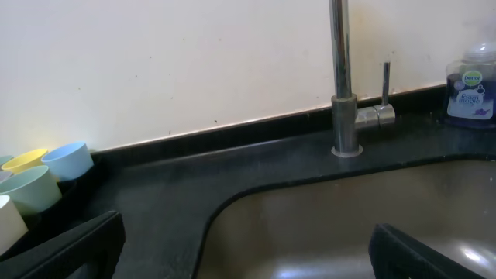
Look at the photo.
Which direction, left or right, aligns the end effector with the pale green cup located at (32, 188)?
Left
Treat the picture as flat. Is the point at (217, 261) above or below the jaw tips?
Below
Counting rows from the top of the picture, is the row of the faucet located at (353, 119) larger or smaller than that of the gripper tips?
Smaller
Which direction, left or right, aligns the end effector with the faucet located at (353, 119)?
Right
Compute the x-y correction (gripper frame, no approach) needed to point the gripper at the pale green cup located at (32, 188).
Left: 33.5 cm / down: 17.1 cm
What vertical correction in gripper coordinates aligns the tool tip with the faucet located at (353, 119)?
Down: 7.2 cm
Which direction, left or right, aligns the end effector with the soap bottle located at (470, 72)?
Right
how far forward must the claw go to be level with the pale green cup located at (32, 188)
About 23.1 cm
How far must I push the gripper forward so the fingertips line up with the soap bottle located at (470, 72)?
About 30.9 cm
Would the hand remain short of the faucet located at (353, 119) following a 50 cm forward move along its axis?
No
